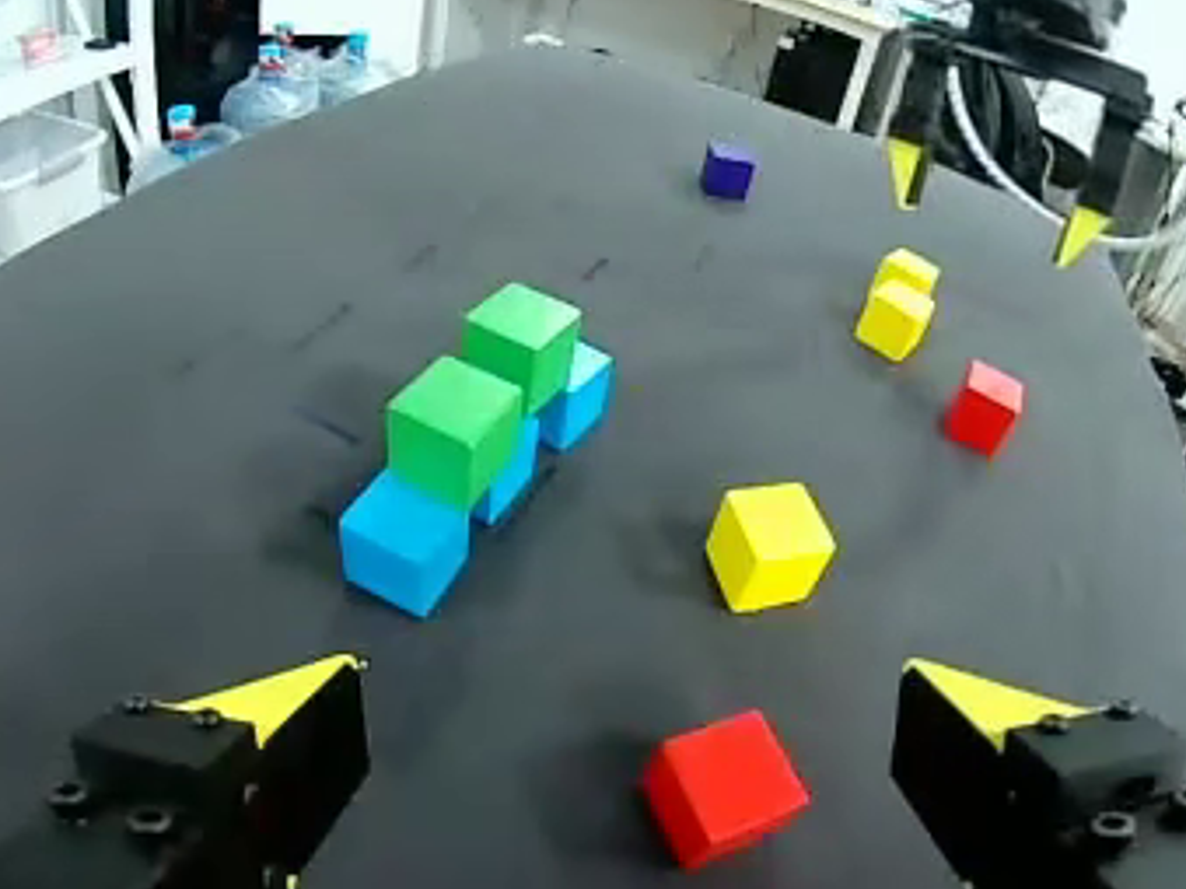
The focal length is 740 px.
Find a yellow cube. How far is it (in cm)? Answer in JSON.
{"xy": [771, 544], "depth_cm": 23.2}
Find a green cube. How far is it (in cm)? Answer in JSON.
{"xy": [449, 421], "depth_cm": 20.7}
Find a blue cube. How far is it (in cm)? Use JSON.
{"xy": [404, 544], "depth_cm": 20.5}
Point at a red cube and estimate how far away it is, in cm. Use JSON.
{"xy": [722, 785], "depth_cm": 16.6}
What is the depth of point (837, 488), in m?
0.30
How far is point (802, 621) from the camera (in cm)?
24.7
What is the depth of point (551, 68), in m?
0.71
